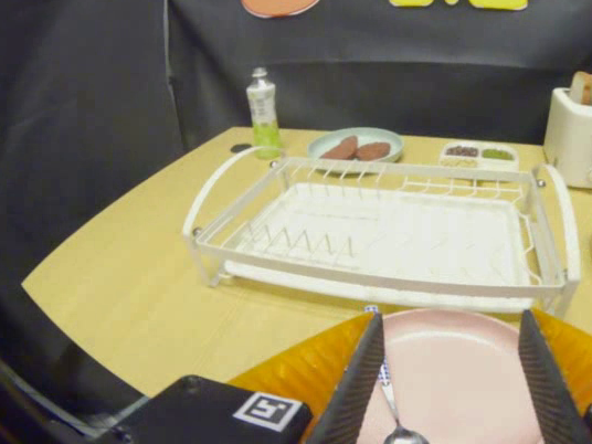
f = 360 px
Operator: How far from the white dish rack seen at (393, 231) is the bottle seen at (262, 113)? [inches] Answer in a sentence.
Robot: The 3D distance between the bottle seen at (262, 113) and the white dish rack seen at (393, 231) comes to 15.8 inches.
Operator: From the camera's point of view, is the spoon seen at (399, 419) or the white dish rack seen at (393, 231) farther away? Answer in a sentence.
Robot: Of the two, the white dish rack seen at (393, 231) and the spoon seen at (399, 419), the farther is the white dish rack.
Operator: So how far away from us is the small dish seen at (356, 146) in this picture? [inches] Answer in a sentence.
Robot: The camera is separated from the small dish seen at (356, 146) by 27.7 inches.
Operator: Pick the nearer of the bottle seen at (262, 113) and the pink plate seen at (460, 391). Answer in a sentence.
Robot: In the depth comparison of the bottle seen at (262, 113) and the pink plate seen at (460, 391), the closer one is the pink plate.
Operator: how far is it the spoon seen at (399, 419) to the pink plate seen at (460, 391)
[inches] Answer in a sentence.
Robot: A straight line from the spoon seen at (399, 419) to the pink plate seen at (460, 391) would be 2.3 inches long.
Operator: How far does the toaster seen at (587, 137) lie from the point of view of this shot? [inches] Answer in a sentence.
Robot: The distance from the camera to the toaster seen at (587, 137) is 16.0 inches.
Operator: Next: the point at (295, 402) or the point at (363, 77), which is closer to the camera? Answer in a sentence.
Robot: Between the point at (295, 402) and the point at (363, 77), the one more in the foreground is the point at (295, 402).
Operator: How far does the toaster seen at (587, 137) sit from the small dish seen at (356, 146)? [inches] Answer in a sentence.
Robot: Between the small dish seen at (356, 146) and the toaster seen at (587, 137), the distance is 17.5 inches.
